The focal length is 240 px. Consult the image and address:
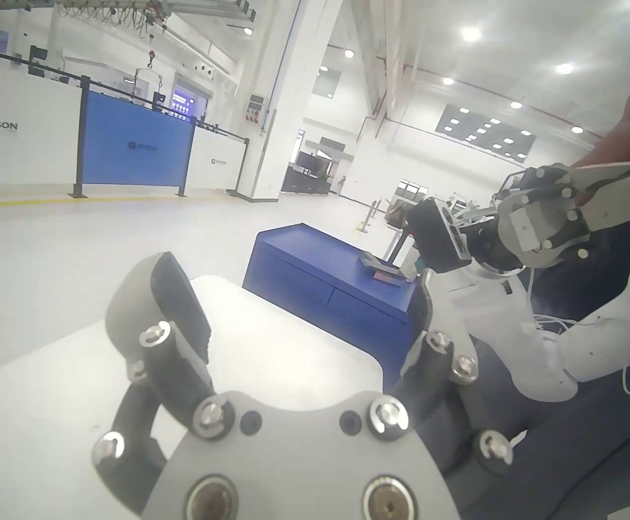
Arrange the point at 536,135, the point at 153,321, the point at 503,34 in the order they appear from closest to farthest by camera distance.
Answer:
1. the point at 153,321
2. the point at 503,34
3. the point at 536,135

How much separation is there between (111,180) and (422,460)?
3.689 meters

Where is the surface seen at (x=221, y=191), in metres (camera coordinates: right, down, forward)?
(-1.734, -1.403, 4.833)

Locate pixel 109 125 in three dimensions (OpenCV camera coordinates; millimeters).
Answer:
(-2152, -1466, 2430)

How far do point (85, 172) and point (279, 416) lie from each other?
3524 millimetres

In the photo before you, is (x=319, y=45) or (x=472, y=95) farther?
(x=472, y=95)

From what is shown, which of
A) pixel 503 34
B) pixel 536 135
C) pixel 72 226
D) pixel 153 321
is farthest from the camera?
pixel 536 135

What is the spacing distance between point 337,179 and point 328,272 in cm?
684.9

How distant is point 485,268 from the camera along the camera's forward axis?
26.3 cm

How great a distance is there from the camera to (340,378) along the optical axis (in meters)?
0.554

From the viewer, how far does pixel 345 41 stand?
16.314ft

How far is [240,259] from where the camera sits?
7.999 ft

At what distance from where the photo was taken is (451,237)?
0.661 feet

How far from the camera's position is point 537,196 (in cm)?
19.4

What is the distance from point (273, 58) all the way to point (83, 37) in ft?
9.716

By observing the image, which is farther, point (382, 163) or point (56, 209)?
point (382, 163)

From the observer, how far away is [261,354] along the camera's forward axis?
1.752 feet

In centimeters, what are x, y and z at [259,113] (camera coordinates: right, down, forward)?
(-84.2, -264.8, 417.9)

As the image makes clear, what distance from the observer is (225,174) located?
14.169 ft

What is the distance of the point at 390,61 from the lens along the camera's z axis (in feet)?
16.098

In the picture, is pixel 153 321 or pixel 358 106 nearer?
pixel 153 321

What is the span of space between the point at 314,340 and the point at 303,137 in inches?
284.13

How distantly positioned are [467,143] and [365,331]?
7.178 m
